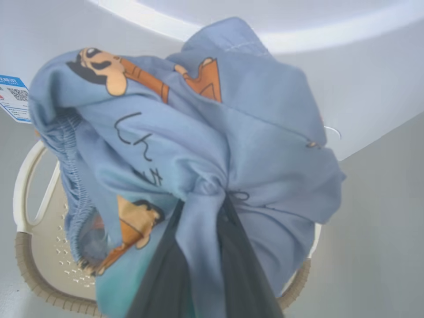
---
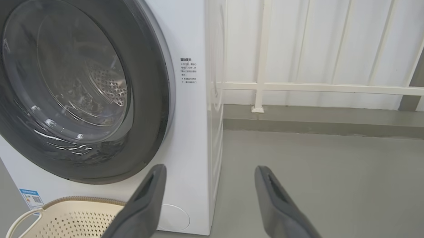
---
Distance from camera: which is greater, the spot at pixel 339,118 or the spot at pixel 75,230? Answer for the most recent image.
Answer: The spot at pixel 339,118.
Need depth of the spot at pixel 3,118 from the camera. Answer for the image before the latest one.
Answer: 354 mm.
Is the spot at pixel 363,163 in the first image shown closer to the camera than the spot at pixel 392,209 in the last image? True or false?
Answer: True.
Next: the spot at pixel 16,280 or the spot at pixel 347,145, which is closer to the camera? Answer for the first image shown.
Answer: The spot at pixel 16,280.
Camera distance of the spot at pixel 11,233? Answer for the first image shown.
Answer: 288 mm.
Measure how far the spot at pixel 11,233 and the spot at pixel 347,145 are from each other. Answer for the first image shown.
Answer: 530 mm.
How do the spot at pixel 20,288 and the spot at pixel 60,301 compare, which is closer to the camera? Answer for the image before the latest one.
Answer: The spot at pixel 60,301.
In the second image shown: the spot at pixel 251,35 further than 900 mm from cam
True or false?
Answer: True.
